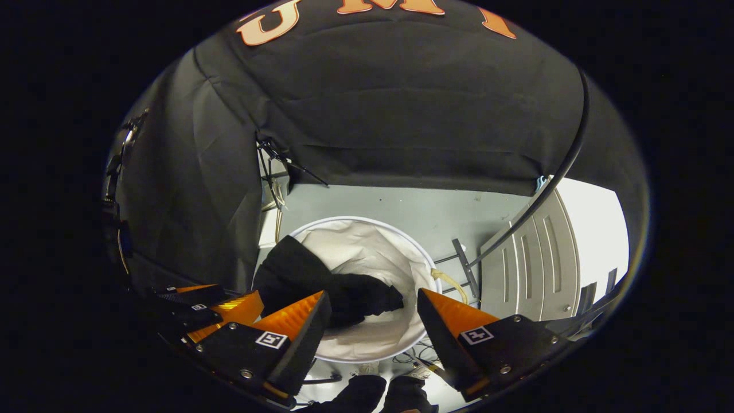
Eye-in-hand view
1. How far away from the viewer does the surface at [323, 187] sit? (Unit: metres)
The surface at [323, 187] sits about 1.135 m away.
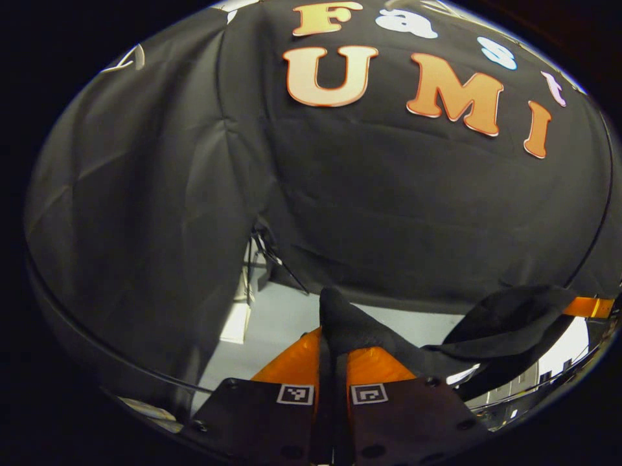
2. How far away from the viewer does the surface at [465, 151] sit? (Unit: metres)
The surface at [465, 151] sits about 0.516 m away.
